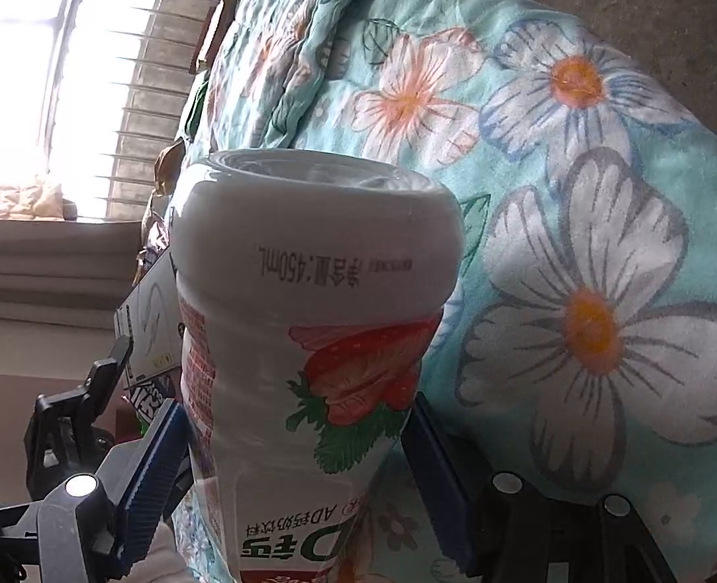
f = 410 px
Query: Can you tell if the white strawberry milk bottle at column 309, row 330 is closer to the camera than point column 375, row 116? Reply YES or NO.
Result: YES
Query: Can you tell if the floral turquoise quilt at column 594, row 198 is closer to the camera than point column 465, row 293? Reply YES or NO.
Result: YES
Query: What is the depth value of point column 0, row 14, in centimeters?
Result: 121.4 cm
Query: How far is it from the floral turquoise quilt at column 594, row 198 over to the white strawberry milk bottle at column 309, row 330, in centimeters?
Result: 7.4 cm
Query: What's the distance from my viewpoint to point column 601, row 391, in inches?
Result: 3.2 in
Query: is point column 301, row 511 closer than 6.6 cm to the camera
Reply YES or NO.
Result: NO
